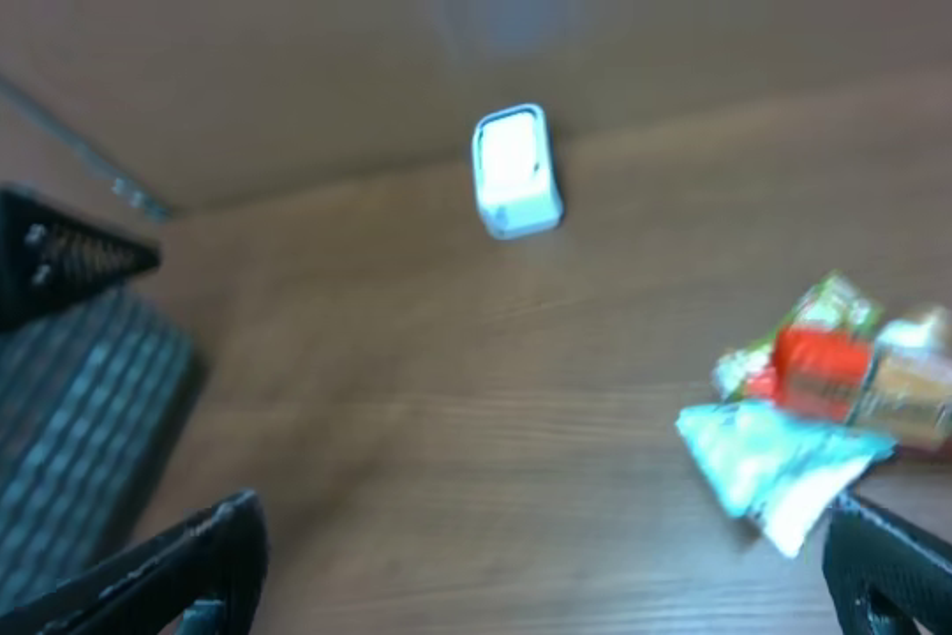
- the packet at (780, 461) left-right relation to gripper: Right.
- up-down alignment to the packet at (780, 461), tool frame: Down by 0.191 m.
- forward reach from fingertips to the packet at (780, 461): 0.254 m.
